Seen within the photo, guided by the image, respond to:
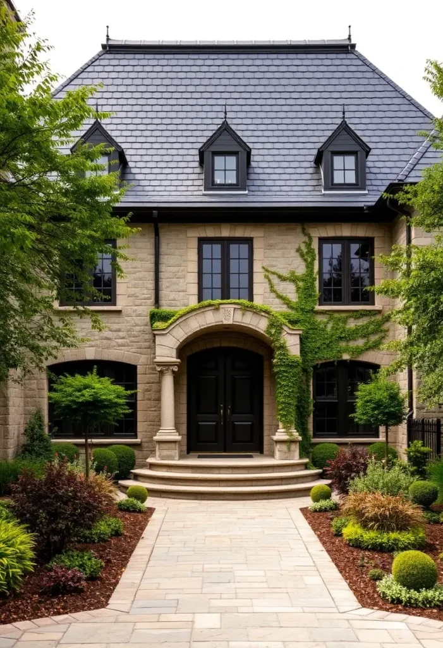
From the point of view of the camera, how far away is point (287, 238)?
1695 cm

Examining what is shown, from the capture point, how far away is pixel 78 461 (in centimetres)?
1390

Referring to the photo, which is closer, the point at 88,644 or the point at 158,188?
the point at 88,644

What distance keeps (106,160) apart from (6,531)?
11452mm

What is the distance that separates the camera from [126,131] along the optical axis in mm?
18516

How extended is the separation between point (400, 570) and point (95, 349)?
10680 mm

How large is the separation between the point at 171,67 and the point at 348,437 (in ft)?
38.5

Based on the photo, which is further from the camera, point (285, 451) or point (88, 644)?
point (285, 451)

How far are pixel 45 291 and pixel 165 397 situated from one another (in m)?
3.82

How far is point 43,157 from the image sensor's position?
9.09 meters

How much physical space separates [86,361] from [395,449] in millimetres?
7834

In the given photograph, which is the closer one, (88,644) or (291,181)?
(88,644)

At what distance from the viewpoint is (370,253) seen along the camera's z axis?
17.0 m

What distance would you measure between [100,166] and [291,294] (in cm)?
743

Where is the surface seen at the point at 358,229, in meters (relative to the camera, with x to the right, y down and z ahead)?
(3.37, -2.33, 16.91)

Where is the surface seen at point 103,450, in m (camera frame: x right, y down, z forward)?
(-2.65, 2.85, 15.38)

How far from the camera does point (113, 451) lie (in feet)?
52.1

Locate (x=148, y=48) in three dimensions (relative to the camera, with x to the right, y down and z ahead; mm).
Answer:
(-2176, -8168, 20312)

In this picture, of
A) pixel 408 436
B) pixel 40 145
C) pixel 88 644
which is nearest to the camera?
pixel 88 644

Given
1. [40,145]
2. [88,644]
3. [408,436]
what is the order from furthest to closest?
[408,436]
[40,145]
[88,644]

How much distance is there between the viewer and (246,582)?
8.24m

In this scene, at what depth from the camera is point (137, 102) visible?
19172mm

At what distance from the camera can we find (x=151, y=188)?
1728 cm
